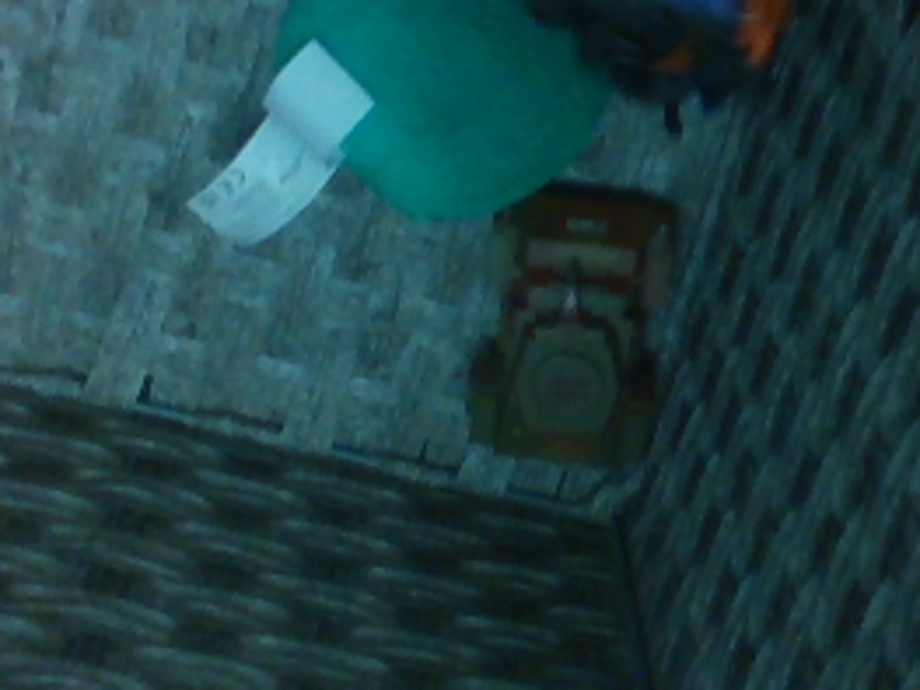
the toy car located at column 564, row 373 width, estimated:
0.042 m
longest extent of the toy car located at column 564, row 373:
0.076 m
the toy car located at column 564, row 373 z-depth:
0.569 m
